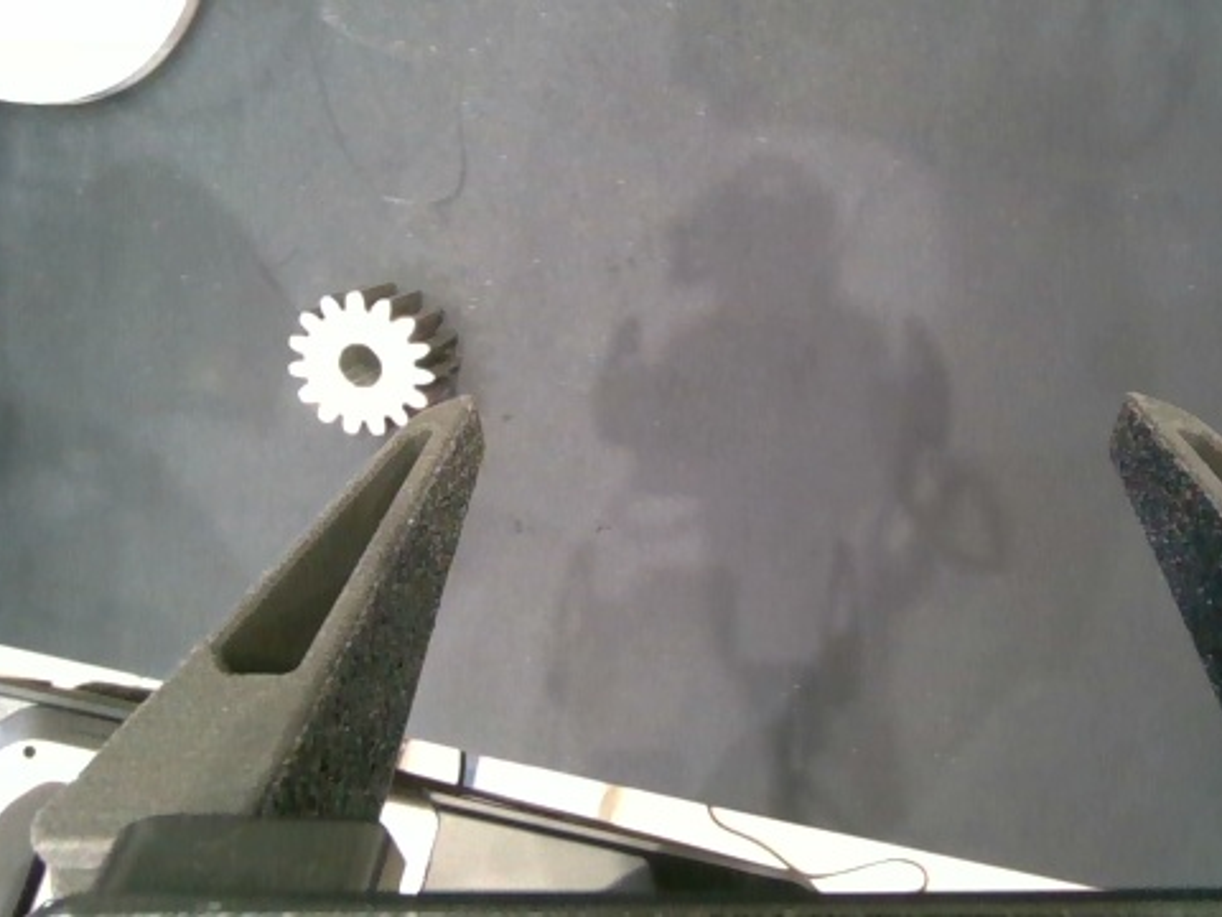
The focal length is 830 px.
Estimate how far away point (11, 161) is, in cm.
29.9
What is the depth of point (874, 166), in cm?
29.1
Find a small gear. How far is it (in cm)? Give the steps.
Position in the image: (380, 357)
Endpoints: (304, 399), (441, 310)
Span in pixels = sqrt((441 - 304)**2 + (399 - 310)**2) = 163 px
Real span ~ 5.7 cm
Distance from the camera = focal length * real span / span in pixels = 830 * 5.7 / 163 = 29.0 cm
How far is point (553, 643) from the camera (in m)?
0.351
